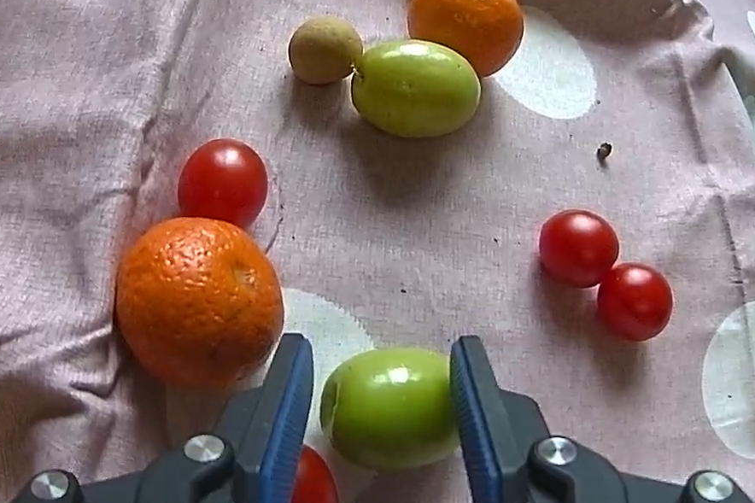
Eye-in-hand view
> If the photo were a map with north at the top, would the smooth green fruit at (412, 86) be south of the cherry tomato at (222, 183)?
No.
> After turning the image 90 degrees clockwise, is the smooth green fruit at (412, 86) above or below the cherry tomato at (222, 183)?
Below.
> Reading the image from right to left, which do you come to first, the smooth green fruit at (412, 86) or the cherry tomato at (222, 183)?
The smooth green fruit.
